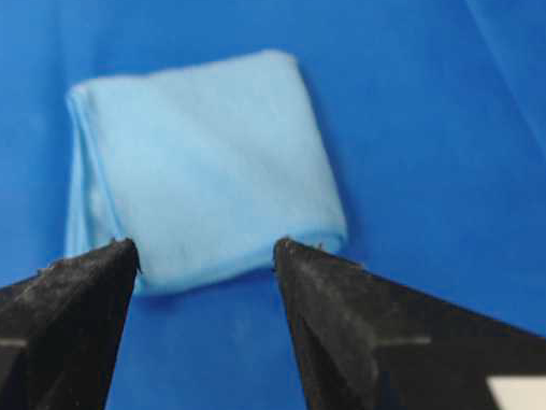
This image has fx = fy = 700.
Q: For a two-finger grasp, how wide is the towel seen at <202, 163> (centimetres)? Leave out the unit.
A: 15.2
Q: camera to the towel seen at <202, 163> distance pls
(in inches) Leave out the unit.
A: 15.7
